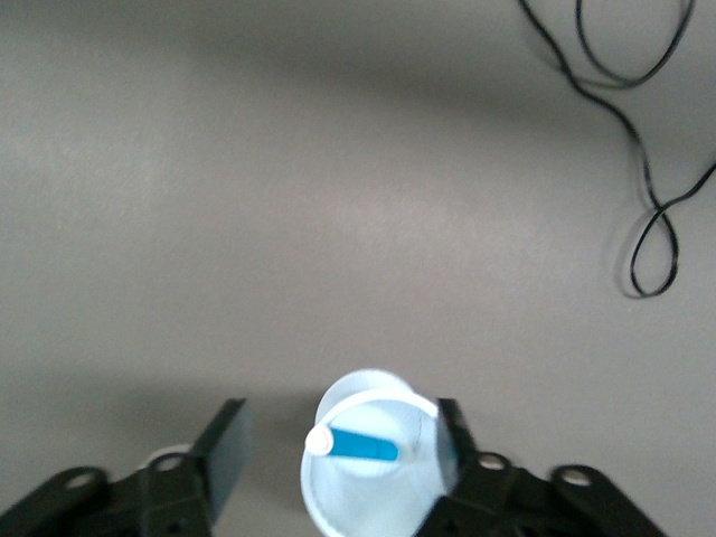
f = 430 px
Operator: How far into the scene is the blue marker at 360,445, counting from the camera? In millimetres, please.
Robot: Approximately 252 millimeters.
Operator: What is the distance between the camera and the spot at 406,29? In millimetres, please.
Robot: Approximately 352 millimeters.
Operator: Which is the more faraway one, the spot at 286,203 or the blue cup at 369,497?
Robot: The spot at 286,203.
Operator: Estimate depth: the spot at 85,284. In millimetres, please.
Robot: Approximately 321 millimeters.
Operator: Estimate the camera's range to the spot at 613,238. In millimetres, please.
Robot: Approximately 352 millimeters.
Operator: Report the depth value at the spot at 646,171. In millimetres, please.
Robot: Approximately 357 millimeters.
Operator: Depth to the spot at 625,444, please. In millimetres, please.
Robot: Approximately 342 millimeters.
